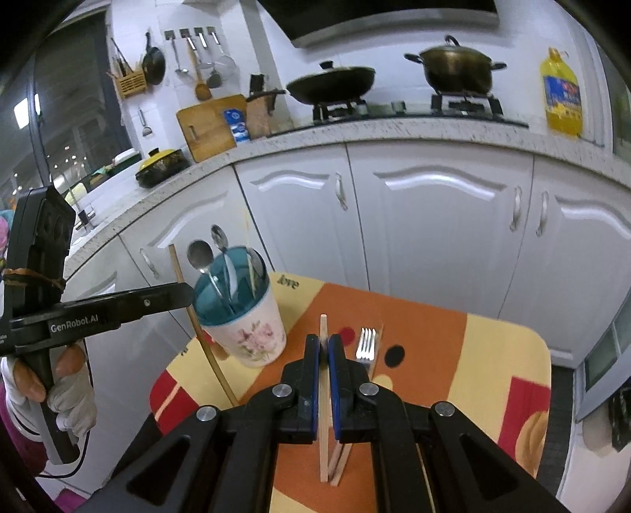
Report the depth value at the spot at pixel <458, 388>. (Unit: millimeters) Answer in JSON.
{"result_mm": 244}

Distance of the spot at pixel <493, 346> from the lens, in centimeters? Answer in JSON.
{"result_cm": 26.8}

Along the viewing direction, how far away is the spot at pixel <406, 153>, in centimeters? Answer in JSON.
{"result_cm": 46.4}

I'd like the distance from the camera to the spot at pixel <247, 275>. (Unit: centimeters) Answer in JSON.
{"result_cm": 35.3}

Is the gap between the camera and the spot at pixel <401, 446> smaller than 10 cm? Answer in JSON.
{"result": true}

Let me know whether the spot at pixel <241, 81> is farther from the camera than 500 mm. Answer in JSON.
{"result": true}

